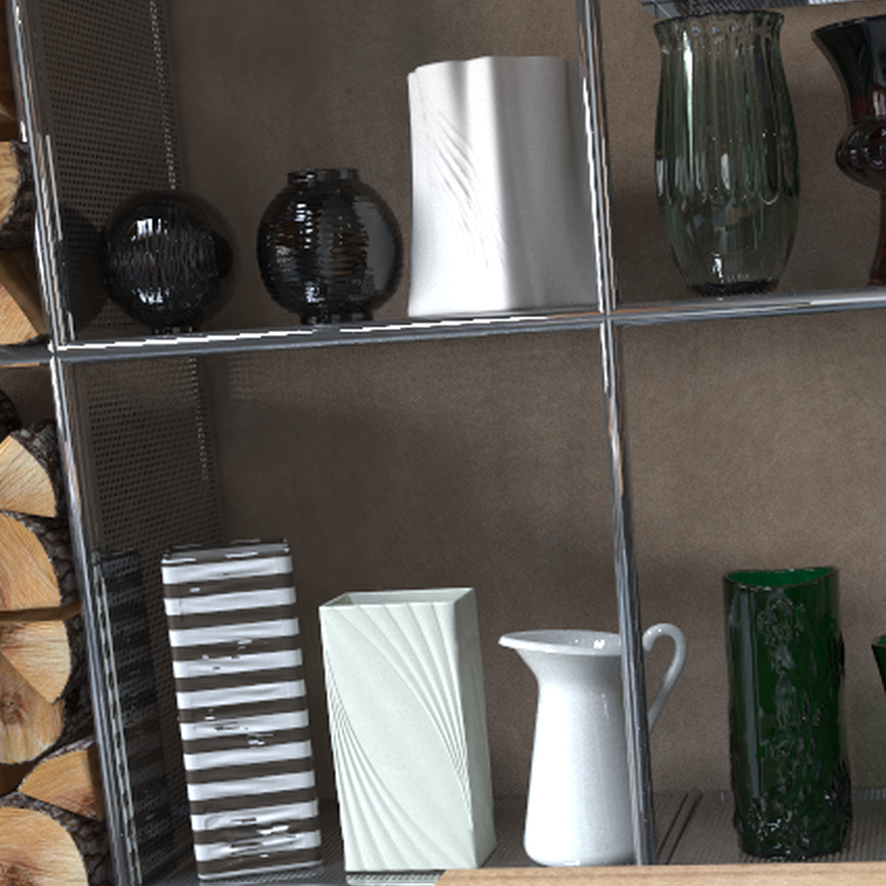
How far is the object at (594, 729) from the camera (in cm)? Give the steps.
Opposite edges: (593, 630), (593, 865)
Real span ≈ 25.1 cm
Span in pixels = 865 − 630 = 235 px
Focal length ≈ 1850 px
Distance from the camera = focal length × real span ÷ span in pixels = 1850 × 25.1 ÷ 235 = 197.6 cm
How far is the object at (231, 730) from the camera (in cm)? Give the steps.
Opposite edges: (225, 545), (263, 874)
Real span ≈ 36.2 cm
Span in pixels = √((263 − 225)² + (874 − 545)²) = 331 px
Distance from the camera = focal length × real span ÷ span in pixels = 1850 × 36.2 ÷ 331 = 202.3 cm
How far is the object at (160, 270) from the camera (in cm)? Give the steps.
Opposite edges: (169, 189), (169, 333)
Real span ≈ 15.1 cm
Span in pixels = 333 − 189 = 144 px
Distance from the camera = focal length × real span ÷ span in pixels = 1850 × 15.1 ÷ 144 = 194.0 cm
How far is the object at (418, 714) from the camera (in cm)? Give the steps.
Opposite edges: (397, 591), (420, 872)
Real span ≈ 30.3 cm
Span in pixels = √((420 − 397)² + (872 − 591)²) = 282 px
Distance from the camera = focal length × real span ÷ span in pixels = 1850 × 30.3 ÷ 282 = 198.8 cm
